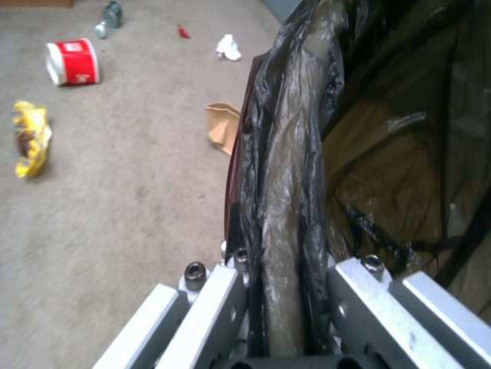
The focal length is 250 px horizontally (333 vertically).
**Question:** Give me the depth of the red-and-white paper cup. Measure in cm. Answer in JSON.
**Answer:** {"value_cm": 70.0}

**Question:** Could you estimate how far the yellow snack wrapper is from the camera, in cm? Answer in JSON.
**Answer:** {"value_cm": 56.3}

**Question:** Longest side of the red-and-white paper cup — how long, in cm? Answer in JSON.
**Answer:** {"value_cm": 15.3}

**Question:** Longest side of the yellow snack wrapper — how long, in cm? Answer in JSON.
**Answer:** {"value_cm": 16.5}

